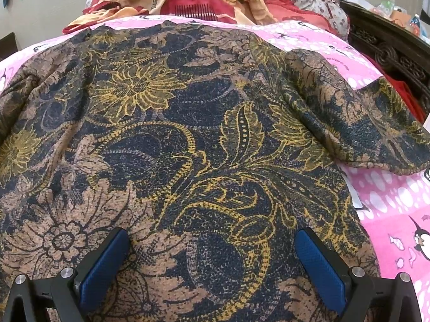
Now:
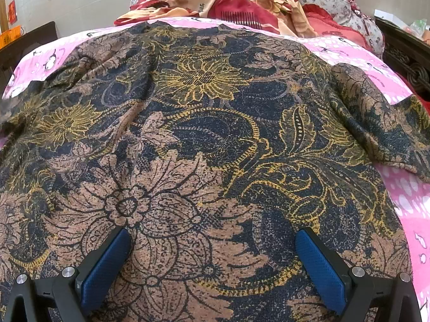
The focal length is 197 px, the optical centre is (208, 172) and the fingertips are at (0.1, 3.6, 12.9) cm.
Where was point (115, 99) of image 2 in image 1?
[52, 122]
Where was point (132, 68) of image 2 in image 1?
[70, 83]
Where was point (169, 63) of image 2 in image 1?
[105, 73]
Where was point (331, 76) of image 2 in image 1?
[285, 65]
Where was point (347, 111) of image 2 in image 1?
[303, 103]
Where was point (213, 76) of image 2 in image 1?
[148, 83]
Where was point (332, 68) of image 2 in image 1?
[286, 55]
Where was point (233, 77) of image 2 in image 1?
[170, 80]
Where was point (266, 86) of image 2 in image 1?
[206, 86]
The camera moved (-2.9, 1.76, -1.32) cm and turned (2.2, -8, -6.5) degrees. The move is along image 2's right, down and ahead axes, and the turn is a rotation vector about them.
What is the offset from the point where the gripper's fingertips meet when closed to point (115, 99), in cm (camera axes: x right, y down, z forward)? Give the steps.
Same point in image 1: (52, 122)
Lens distortion: too large to triangulate
Depth ≈ 18.2 cm
Right of the camera ≈ -9.9 cm
Down from the camera ≈ -7.7 cm
Offset = (right, down, depth) − fingertips = (-9.9, -7.7, 18.2) − (0.1, 3.6, 12.9) = (-10.0, -11.3, 5.3) cm
Between the fingers? no
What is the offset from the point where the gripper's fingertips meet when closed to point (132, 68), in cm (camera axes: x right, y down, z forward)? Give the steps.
Same point in image 1: (70, 83)
Lens distortion: too large to triangulate
Depth ≈ 20.8 cm
Right of the camera ≈ -9.5 cm
Down from the camera ≈ -13.1 cm
Offset = (right, down, depth) − fingertips = (-9.5, -13.1, 20.8) − (0.1, 3.6, 12.9) = (-9.6, -16.7, 7.9) cm
Between the fingers? no
